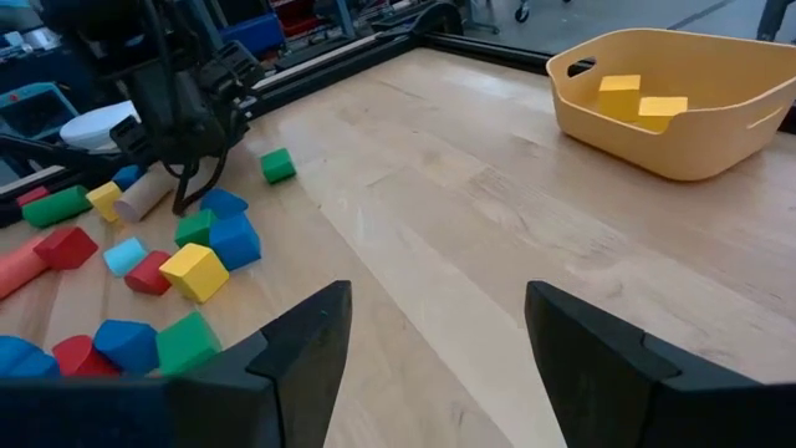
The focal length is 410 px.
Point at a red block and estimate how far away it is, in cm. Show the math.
Position in the image: (67, 248)
Opposite edges: (51, 234), (81, 264)
Size in the image = sqrt((81 - 51)^2 + (264 - 234)^2) = 42 px
Real size ≈ 3.8 cm
Distance = focal length * real size / size in the image = 410 * 3.8 / 42 = 37.1 cm
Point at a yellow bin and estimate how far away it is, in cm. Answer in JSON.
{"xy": [734, 74], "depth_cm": 29.1}
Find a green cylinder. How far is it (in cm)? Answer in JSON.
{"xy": [65, 204], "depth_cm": 45.7}
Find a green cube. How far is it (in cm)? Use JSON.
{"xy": [189, 344], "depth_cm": 24.2}
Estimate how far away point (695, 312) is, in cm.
20.2
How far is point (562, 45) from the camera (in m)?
2.67
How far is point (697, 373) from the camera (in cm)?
6.0
